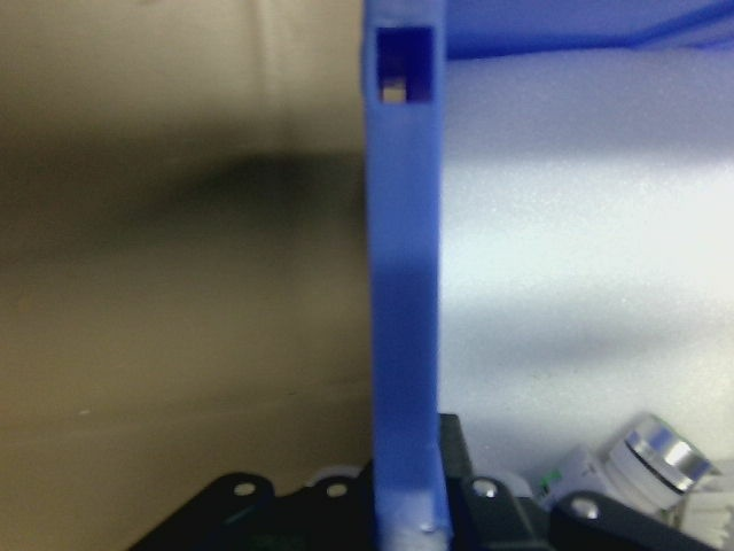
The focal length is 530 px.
the surface at x=536, y=510 range from camera:
0.11 m
the surface at x=257, y=521 range from camera:
0.10 m
the surface at x=513, y=511 range from camera:
0.10 m
the surface at x=295, y=534 range from camera:
0.10 m
the surface at x=218, y=512 range from camera:
0.10 m
the surface at x=565, y=532 range from camera:
0.10 m
